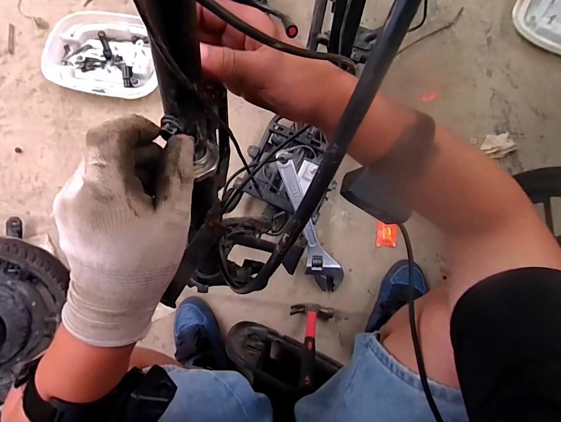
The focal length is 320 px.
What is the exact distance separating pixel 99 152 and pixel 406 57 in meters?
1.166

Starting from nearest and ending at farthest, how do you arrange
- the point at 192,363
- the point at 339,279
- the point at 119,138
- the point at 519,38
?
the point at 119,138
the point at 192,363
the point at 339,279
the point at 519,38

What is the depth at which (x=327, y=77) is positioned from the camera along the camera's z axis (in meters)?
0.251

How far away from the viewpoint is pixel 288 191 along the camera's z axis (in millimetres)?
793

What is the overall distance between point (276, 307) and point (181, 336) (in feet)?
0.810

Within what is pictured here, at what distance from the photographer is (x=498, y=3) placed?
3.742 ft

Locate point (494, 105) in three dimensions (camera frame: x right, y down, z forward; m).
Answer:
(0.721, -0.355, 1.069)

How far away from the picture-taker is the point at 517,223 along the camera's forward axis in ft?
0.968

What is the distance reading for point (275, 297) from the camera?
847 millimetres

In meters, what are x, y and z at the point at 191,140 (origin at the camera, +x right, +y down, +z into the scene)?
(-0.063, -0.050, 0.225)

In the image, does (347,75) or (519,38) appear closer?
(347,75)

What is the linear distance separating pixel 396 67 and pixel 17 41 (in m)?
1.310

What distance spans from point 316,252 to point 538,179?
52.9 centimetres

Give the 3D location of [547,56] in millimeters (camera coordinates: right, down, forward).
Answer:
(975, -563, 1159)

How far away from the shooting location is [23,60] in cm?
108.1

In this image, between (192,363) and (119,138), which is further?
(192,363)

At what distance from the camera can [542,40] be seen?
1.163 metres

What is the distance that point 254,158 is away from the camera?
2.853 feet

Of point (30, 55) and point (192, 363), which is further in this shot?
point (30, 55)

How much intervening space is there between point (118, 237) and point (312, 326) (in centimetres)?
60.7

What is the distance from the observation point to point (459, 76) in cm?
107.7

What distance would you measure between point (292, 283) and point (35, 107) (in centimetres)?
99.1

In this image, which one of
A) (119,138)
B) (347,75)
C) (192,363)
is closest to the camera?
(119,138)
